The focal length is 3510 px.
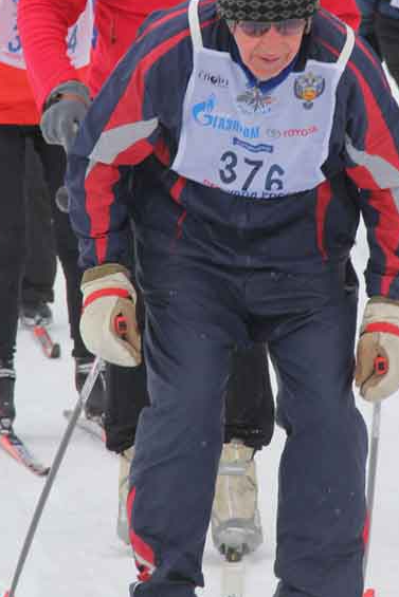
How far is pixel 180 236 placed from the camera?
6965 mm

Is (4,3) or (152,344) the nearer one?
(152,344)

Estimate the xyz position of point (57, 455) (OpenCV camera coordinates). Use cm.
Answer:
(-32, 35, 785)

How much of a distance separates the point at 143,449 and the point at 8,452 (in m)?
3.40

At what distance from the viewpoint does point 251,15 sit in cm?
647

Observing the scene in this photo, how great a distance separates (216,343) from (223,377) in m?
0.08

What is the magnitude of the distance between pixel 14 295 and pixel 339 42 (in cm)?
391

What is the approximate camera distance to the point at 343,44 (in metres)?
6.74

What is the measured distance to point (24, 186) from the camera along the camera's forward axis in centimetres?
1054

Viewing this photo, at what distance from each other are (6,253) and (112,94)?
3747 mm

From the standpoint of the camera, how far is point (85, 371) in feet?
34.3

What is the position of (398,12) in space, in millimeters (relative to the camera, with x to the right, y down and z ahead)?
(843, -1215, 14825)

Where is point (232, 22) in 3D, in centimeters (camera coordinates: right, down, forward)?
(6, -52, 655)

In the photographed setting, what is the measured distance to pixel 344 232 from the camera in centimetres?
702

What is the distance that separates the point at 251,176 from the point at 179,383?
0.44 m

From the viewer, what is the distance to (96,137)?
268 inches

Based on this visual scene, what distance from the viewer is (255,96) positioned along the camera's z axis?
6646 millimetres

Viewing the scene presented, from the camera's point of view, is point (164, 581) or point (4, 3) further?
point (4, 3)

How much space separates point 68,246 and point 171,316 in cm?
339

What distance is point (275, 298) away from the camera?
690 centimetres
